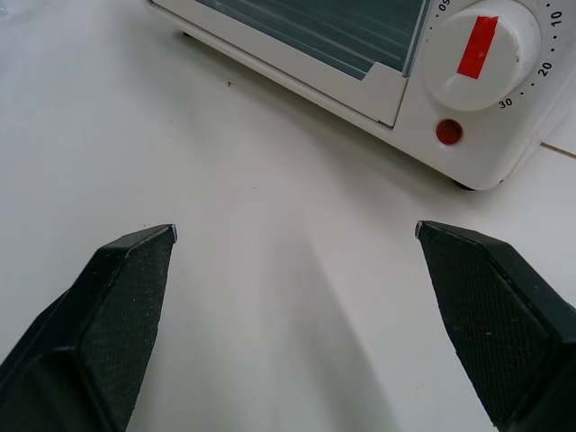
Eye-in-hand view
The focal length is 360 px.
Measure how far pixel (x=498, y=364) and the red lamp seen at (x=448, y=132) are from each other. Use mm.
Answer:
123
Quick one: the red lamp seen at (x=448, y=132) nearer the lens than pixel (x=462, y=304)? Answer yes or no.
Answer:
no
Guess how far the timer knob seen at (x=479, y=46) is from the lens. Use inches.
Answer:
5.1
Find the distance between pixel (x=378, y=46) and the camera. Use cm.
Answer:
17.2
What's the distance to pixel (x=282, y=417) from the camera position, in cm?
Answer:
12.1
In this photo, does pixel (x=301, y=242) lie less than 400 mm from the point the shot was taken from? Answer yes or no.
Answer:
yes
